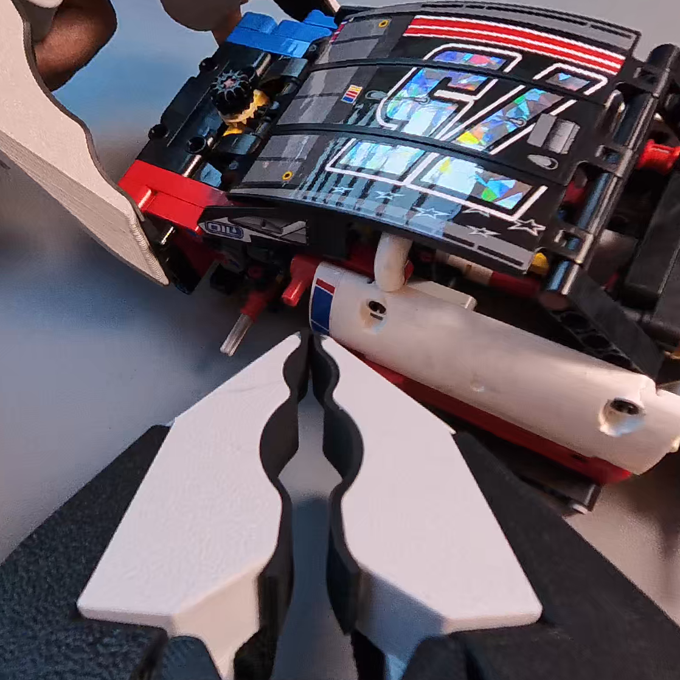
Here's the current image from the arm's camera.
Query: Along the viewing direction, how far away is pixel column 298, row 627 in m? Answer in a sentence.
Result: From the viewpoint of this photo, pixel column 298, row 627 is 0.144 meters away.
Query: What distance separates pixel column 120, row 314 from the camera in m? Answer in a sentence.
Result: The picture puts pixel column 120, row 314 at a depth of 0.201 meters.
Query: What's the depth to pixel column 548, row 340 in m? Answer in a sentence.
Result: The distance between the lens and pixel column 548, row 340 is 0.123 meters.
Query: What's the range from the camera to pixel column 396, row 154 in m? Answer in a sentence.
Result: From the viewpoint of this photo, pixel column 396, row 154 is 0.123 meters away.
Query: What depth would a depth sensor at the camera report for pixel column 459, row 117 in m? Answer in a sentence.
Result: Relative to the camera, pixel column 459, row 117 sits at a depth of 0.124 meters.
Query: Need depth of pixel column 627, row 572 from the camera. (in m) Answer in a sentence.
Result: The distance between the lens and pixel column 627, row 572 is 0.139 meters.
Query: Distance from pixel column 474, row 88 to pixel column 548, row 340 in m? Answer in a sentence.
Result: The Euclidean distance from pixel column 548, row 340 to pixel column 474, row 88 measures 0.064 meters.
Query: Give me the depth of pixel column 474, row 88. (in m) Answer in a sentence.
Result: The z-distance from the camera to pixel column 474, row 88 is 0.126 meters.
